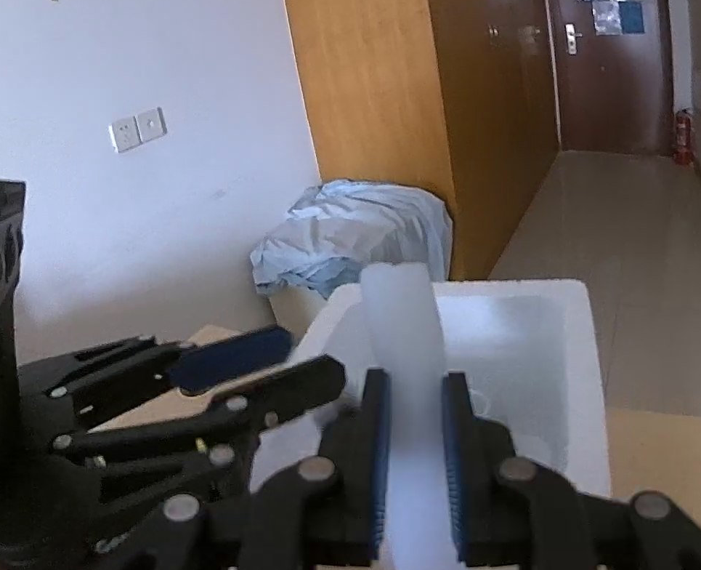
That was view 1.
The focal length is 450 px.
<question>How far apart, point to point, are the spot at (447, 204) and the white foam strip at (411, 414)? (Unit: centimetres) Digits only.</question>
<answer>153</answer>
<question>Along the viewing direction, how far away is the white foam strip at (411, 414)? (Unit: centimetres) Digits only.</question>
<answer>11</answer>
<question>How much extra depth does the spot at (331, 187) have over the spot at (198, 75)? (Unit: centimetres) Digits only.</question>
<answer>51</answer>
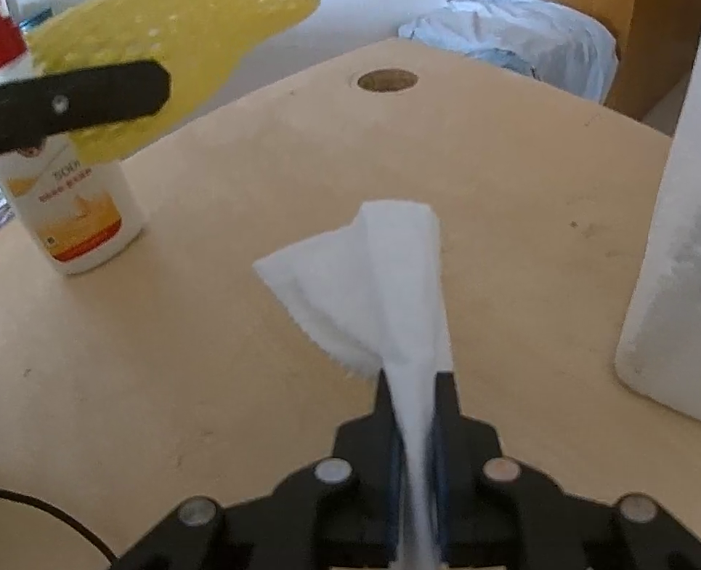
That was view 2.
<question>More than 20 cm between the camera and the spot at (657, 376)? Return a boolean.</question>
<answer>false</answer>
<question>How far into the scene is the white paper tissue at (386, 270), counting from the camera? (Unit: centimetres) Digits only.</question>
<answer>13</answer>
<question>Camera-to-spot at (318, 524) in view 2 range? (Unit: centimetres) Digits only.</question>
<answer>7</answer>
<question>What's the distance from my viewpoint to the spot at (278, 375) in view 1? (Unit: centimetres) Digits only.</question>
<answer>15</answer>
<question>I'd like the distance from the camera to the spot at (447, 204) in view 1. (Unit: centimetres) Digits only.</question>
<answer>157</answer>
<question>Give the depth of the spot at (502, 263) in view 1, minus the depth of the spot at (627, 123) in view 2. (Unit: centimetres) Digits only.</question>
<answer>174</answer>
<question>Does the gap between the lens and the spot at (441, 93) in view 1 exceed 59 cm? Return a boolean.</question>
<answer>true</answer>
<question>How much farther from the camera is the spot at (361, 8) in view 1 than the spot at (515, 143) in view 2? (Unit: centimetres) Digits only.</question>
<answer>104</answer>
